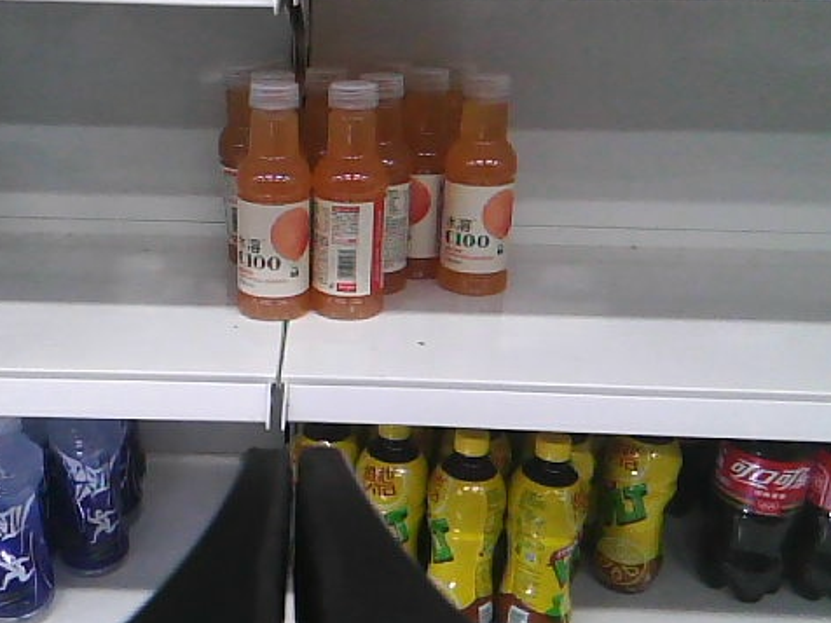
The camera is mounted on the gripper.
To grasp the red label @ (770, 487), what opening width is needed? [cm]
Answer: About 5.3 cm.
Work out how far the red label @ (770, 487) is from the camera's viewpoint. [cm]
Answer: I'd say 79.3 cm.
